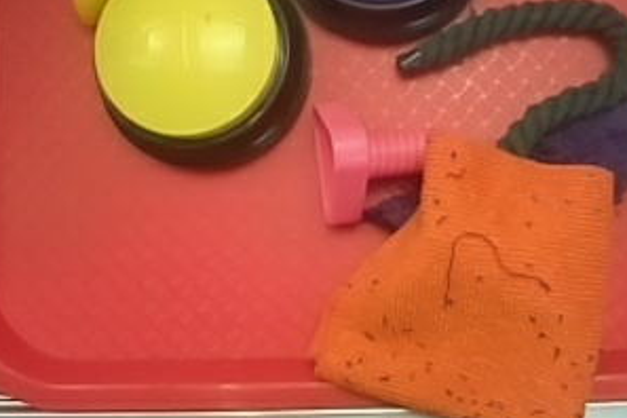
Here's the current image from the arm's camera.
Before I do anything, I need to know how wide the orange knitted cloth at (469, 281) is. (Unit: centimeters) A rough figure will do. About 9 centimeters, judging by the image.
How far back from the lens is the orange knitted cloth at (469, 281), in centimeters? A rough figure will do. Looks like 24 centimeters.
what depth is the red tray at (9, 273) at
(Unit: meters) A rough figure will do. It's 0.27 meters away.
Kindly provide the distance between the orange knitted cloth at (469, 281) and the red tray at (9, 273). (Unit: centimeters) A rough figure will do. About 18 centimeters.
